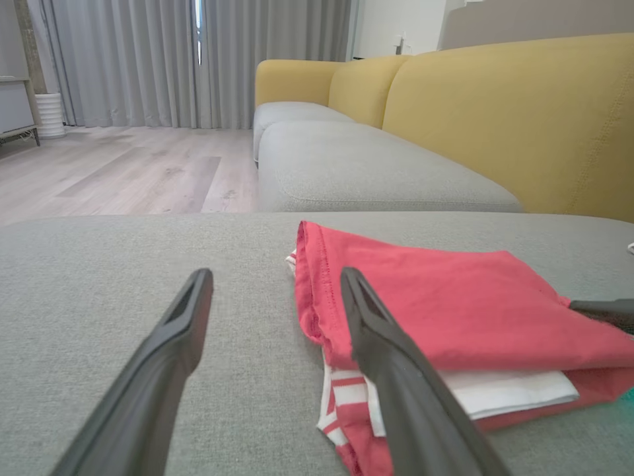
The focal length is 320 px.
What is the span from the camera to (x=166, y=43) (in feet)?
10.109

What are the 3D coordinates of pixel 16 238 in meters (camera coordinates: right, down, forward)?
(-0.356, 0.000, 0.334)

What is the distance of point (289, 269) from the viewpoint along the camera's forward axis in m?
0.305

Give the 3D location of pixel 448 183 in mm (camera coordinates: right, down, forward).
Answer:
(284, -118, 748)

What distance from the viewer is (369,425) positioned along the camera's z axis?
16.6 cm

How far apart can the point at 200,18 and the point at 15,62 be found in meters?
1.686

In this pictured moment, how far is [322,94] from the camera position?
2.693 m

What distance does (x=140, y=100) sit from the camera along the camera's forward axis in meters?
3.257

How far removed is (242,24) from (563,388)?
3.789 metres

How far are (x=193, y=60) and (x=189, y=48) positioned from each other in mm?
109

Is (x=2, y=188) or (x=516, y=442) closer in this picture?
(x=516, y=442)

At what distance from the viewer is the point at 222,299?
256 mm

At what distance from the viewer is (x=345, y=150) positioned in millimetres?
920

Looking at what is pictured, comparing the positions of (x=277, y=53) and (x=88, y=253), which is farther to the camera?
(x=277, y=53)

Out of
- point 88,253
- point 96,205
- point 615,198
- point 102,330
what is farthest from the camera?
point 96,205

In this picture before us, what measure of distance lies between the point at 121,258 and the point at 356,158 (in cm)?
65.4

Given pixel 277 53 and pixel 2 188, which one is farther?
pixel 277 53

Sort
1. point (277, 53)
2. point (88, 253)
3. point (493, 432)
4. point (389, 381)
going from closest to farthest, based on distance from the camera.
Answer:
point (389, 381) < point (493, 432) < point (88, 253) < point (277, 53)

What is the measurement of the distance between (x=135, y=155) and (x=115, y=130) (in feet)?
4.022

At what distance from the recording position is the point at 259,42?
10.670ft

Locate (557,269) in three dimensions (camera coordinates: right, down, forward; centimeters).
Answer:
(24.4, 3.3, 35.5)

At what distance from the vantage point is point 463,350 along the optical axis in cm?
19.4

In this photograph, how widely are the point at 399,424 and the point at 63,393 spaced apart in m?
0.204
